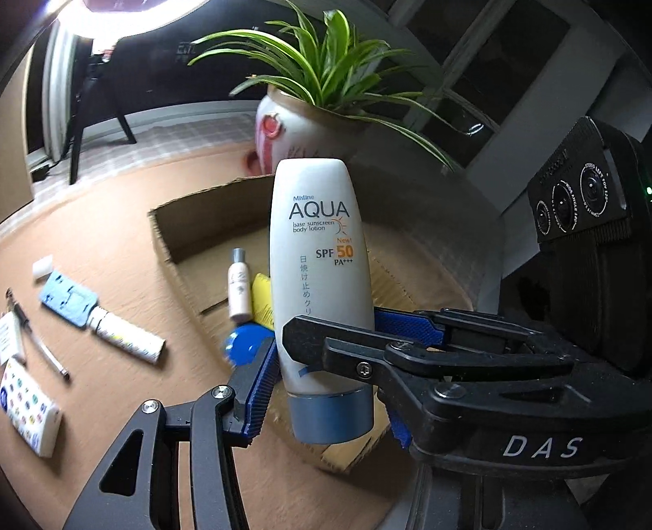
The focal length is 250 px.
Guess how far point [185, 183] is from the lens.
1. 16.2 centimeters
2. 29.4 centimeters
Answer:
2
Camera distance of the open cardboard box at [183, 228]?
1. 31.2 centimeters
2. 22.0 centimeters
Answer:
2
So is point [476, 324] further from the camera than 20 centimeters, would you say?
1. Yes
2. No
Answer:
2
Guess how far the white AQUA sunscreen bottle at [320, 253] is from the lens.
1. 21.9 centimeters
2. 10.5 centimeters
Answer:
2
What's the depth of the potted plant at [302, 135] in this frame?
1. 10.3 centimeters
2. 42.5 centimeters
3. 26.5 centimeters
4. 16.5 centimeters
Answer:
3
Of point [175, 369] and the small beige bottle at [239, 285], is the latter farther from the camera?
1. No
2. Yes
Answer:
2
